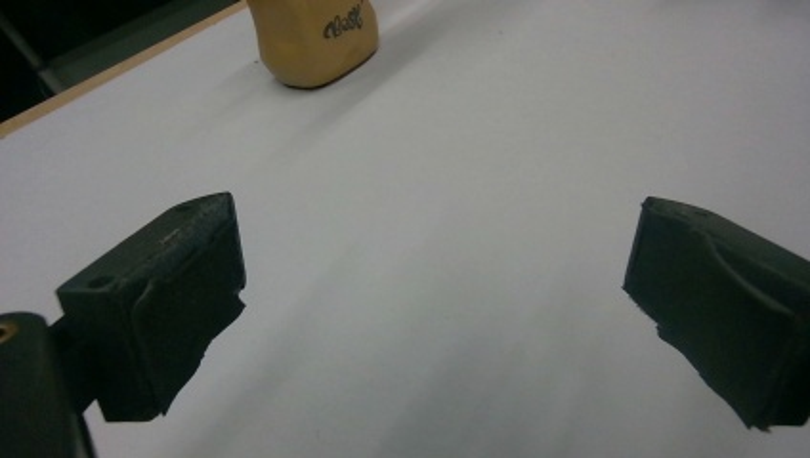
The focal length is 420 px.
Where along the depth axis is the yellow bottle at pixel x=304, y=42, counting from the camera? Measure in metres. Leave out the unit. 0.255
